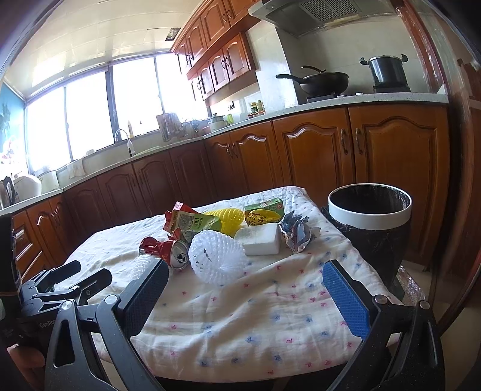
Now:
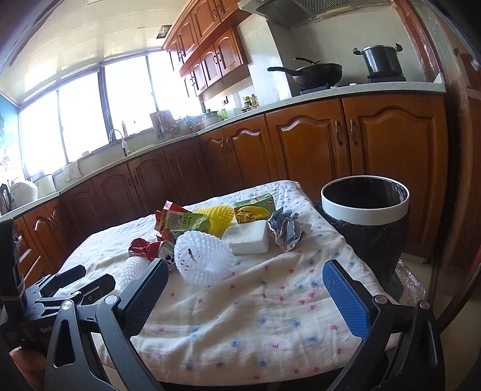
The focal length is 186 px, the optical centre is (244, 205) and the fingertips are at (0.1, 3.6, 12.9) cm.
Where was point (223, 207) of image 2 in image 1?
[234, 209]
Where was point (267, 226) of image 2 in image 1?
[278, 229]
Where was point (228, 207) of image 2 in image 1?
[238, 210]
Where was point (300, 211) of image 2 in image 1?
[309, 215]
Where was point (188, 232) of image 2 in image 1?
[205, 231]
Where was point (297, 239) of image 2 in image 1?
[307, 241]
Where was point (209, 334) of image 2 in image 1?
[224, 330]
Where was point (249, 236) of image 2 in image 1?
[261, 238]
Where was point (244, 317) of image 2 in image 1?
[258, 314]
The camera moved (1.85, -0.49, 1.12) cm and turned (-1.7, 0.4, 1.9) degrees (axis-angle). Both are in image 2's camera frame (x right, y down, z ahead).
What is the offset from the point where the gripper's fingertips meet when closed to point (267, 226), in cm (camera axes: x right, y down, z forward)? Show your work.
In image 1: (278, 229)
Lens distortion: too large to triangulate
Depth by eye ≈ 27.9 cm
Right of the camera ≈ 3.6 cm
Down from the camera ≈ 3.2 cm
Offset = (right, down, depth) - fingertips = (3.6, 3.2, 27.9) - (0.1, 3.6, 12.9) = (3.5, -0.4, 15.0) cm
If I closed now, would that point be between the fingertips? no
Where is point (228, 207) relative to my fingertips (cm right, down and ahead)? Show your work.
In image 1: (238, 210)
Lens distortion: small
Corrected for the turn = (238, 210) rotated by (1.7, -0.4, -1.9) degrees = (237, 205)
Disparity in x = 237 - 228 = 9 px, too small to triangulate
Depth by eye ≈ 37.4 cm
Right of the camera = (x - centre x) * depth / focal length = (228 - 244) * 37.4 / 186 = -3.2 cm
Down from the camera = (y - centre y) * depth / focal length = (207 - 205) * 37.4 / 186 = 0.4 cm
Offset = (right, down, depth) - fingertips = (-3.2, 0.4, 37.4) - (0.1, 3.6, 12.9) = (-3.3, -3.2, 24.5) cm
If I closed now, would that point be between the fingertips? no
